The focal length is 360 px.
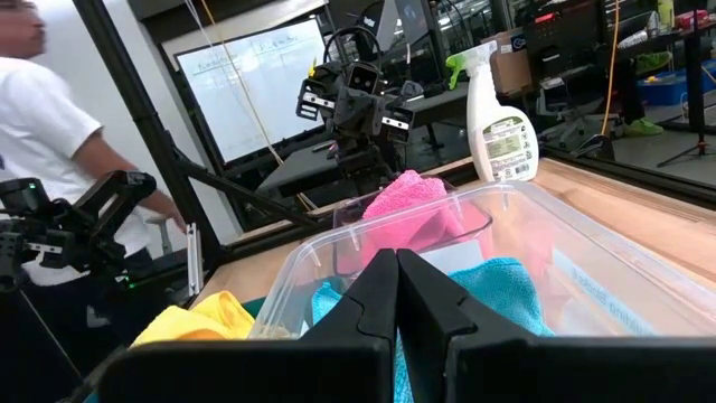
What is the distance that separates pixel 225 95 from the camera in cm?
285.2

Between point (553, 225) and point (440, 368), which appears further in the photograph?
point (553, 225)

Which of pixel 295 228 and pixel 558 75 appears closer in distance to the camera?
pixel 295 228

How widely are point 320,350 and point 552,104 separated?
12.061 ft

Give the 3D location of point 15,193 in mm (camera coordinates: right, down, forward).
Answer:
(-606, -17, 625)

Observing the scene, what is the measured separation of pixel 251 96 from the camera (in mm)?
2906

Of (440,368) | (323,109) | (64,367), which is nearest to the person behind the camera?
(440,368)

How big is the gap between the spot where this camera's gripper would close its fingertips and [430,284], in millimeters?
30

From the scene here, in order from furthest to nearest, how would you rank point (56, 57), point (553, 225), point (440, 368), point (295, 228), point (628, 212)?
1. point (56, 57)
2. point (295, 228)
3. point (628, 212)
4. point (553, 225)
5. point (440, 368)

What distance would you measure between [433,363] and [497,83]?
102.39 inches

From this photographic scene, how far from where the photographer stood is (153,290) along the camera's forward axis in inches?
31.95

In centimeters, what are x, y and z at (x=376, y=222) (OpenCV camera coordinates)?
(1.0, 1.5, 29.2)

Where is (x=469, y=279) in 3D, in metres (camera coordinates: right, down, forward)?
(0.061, 0.044, 0.210)

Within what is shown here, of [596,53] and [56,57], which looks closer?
[596,53]

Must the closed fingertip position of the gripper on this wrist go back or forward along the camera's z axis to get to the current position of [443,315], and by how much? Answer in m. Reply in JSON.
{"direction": "back", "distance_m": 0.042}

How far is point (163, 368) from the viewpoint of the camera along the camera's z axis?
3.5cm

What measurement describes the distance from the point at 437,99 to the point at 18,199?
1029 mm

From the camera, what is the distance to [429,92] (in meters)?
1.21

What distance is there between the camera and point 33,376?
1925mm

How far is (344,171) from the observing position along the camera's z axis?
738 mm

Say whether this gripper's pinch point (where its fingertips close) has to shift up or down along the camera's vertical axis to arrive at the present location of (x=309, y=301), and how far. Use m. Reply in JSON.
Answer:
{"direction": "down", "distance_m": 0.051}

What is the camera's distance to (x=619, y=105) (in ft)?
10.60

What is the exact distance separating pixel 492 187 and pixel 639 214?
298 mm

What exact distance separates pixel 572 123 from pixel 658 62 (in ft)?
2.99

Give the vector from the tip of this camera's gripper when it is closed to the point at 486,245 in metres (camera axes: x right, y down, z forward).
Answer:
(0.085, 0.015, 0.175)

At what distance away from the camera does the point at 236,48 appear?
111.34 inches

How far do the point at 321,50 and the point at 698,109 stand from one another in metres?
2.84
